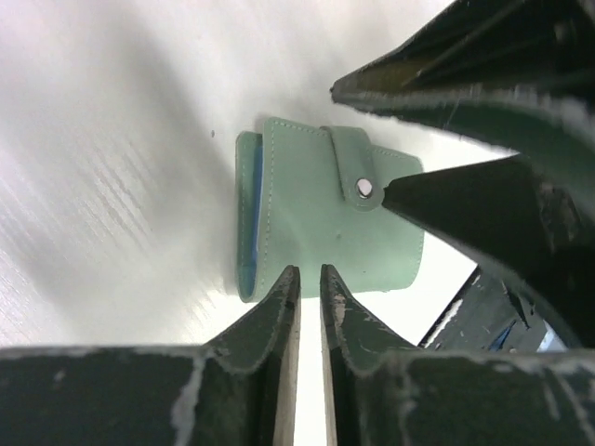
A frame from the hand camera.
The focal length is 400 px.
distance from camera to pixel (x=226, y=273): 17 cm.
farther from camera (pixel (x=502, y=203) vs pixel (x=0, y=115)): Pixel (x=502, y=203).
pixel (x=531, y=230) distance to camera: 15 cm.
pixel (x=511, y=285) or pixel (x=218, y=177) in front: Pixel (x=511, y=285).
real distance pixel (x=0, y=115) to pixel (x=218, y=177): 7 cm.
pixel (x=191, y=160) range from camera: 16 cm.
